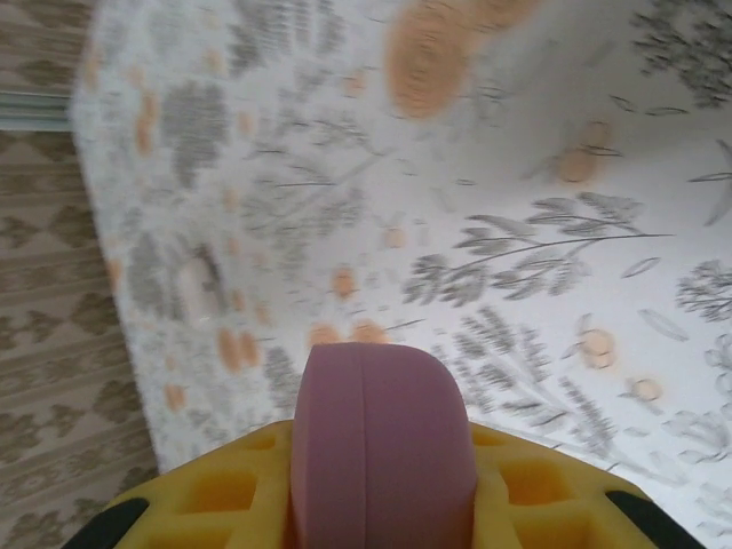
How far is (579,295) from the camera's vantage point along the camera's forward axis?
0.154m

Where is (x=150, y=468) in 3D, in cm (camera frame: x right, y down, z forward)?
(-35.1, 31.1, 70.9)

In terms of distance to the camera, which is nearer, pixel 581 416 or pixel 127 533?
pixel 127 533

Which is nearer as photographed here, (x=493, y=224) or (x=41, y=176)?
(x=493, y=224)

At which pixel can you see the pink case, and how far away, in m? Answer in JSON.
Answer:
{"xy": [383, 440], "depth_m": 0.062}

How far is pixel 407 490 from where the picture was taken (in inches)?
2.35

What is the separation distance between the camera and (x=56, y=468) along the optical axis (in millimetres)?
634

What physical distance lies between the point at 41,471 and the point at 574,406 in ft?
2.444

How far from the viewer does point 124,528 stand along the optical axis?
0.056 metres

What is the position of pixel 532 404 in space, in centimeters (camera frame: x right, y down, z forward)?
(6.4, 5.1, 17.5)

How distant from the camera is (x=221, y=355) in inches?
15.67

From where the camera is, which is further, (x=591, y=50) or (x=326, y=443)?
(x=591, y=50)

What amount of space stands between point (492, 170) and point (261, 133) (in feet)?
0.556

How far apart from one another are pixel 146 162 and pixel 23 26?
0.926 ft

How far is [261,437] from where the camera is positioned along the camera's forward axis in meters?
0.083

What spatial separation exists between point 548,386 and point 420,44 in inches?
5.72

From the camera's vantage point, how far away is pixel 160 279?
485 mm

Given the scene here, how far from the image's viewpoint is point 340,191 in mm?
236
